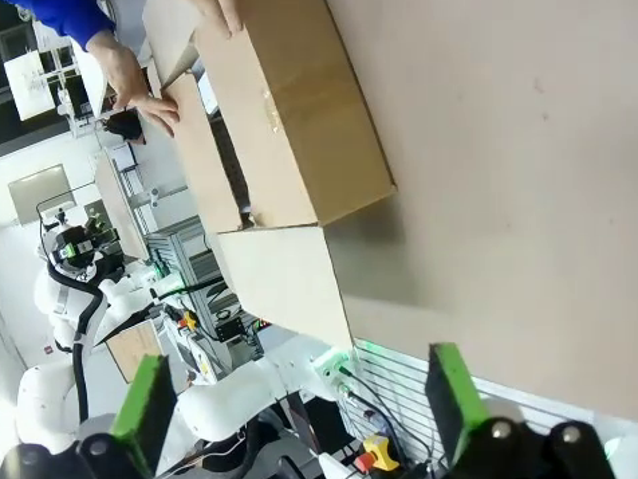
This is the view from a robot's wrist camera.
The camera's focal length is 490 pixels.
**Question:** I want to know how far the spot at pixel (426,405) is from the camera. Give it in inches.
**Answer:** 34.4 inches.

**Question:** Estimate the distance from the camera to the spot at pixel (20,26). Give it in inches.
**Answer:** 196.8 inches.

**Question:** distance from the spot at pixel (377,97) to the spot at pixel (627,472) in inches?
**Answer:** 19.5 inches.

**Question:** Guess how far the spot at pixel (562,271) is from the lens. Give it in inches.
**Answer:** 14.1 inches.

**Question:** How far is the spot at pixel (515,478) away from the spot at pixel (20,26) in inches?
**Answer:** 269.7 inches.

